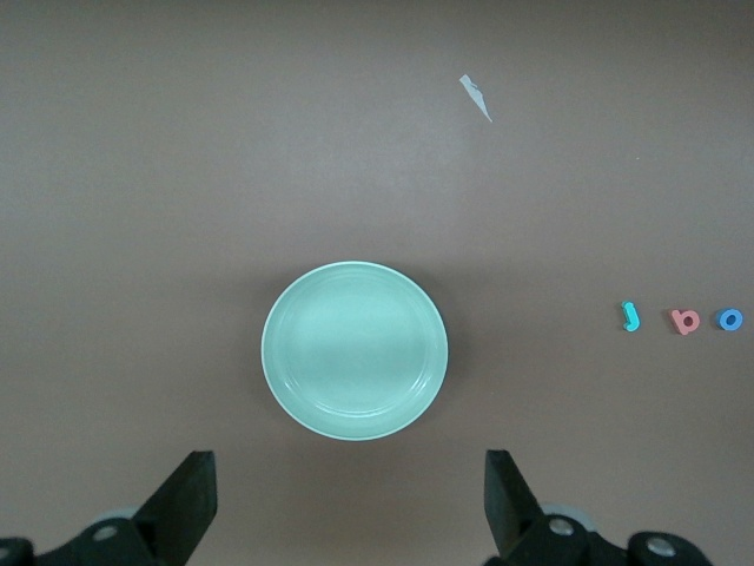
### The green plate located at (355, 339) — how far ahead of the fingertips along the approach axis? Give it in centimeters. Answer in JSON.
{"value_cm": 33.8}

